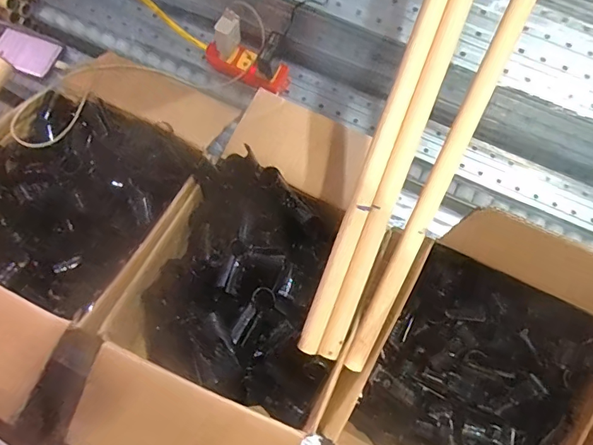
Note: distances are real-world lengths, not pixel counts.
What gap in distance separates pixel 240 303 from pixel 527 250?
0.36 m

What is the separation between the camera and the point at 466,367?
64.5cm

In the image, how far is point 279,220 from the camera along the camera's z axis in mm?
661

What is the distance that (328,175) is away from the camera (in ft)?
2.31

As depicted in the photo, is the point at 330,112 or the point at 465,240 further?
the point at 330,112

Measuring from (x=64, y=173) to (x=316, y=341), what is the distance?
1.436 ft

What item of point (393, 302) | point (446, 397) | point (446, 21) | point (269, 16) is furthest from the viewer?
point (269, 16)

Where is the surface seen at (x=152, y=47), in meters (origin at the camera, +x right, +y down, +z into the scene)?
(-0.288, -0.350, 0.926)

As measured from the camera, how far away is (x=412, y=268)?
592mm

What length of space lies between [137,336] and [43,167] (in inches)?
11.05

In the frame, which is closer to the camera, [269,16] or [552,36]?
[552,36]

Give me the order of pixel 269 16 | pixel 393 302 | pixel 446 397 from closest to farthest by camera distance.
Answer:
pixel 393 302, pixel 446 397, pixel 269 16

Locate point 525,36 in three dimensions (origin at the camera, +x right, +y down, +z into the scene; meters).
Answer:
(0.360, -0.293, 0.714)

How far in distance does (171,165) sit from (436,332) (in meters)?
0.45

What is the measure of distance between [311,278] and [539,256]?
290mm

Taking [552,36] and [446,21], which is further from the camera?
[552,36]

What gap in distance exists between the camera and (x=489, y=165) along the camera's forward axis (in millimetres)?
843

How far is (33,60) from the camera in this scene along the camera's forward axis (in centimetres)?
78.5

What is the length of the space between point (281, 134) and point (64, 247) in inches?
14.44

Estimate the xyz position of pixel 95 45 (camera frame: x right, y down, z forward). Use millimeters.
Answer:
(-415, -367, 959)

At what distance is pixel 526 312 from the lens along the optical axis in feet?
2.00

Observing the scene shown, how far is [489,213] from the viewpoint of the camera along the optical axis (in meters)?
0.56

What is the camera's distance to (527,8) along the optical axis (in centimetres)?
52.4
